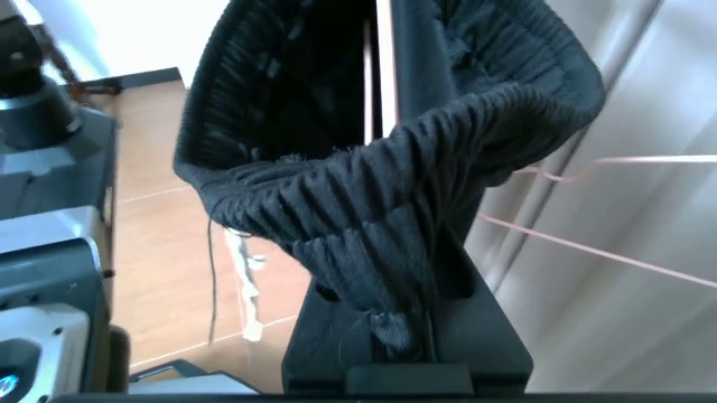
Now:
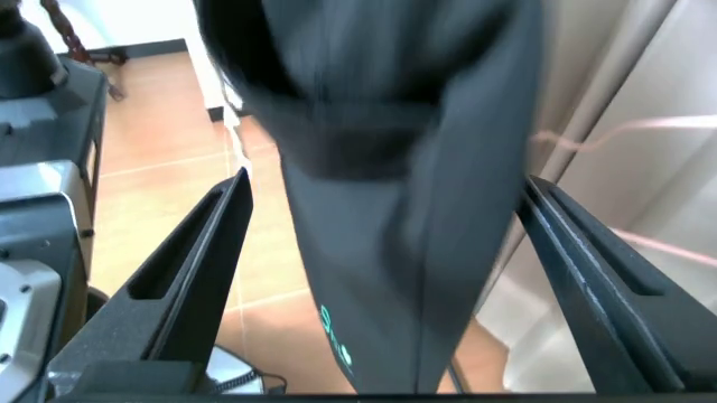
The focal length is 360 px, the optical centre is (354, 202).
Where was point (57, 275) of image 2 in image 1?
[86, 316]
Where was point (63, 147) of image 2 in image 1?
[82, 191]
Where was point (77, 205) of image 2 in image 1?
[99, 247]
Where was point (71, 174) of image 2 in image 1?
[92, 217]
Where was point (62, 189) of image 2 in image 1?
[84, 233]
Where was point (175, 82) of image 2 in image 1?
[170, 111]
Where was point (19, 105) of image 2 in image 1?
[39, 155]
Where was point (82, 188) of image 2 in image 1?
[102, 230]
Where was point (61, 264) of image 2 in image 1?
[88, 306]
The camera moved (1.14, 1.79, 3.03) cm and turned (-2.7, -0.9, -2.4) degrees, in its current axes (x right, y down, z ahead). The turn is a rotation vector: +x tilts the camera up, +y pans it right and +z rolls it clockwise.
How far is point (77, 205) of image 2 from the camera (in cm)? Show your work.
Same point in image 1: (99, 247)
Lens distortion: small
With the camera's turn undone = (99, 247) rotated by (2.7, 0.9, 2.4) degrees = (107, 219)
Disparity in x = 107 - 77 = 30 px
Pixels from centre = 107 - 354 = -247 px
Depth = (focal length · move right - pixels from centre · move ahead) / disparity = (360 · 1.14 - (-247) · 3.03) / 30 = (410.4 - (-748.41)) / 30 = 1158.81 / 30 = 38.6 cm
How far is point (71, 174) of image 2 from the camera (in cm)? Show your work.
Same point in image 1: (92, 217)
Lens distortion: small
With the camera's turn undone = (92, 217) rotated by (2.7, 0.9, 2.4) degrees = (101, 189)
Disparity in x = 101 - 71 = 30 px
Pixels from centre = 101 - 354 = -253 px
Depth = (focal length · move right - pixels from centre · move ahead) / disparity = (360 · 1.14 - (-253) · 3.03) / 30 = (410.4 - (-766.59)) / 30 = 1176.99 / 30 = 39.2 cm
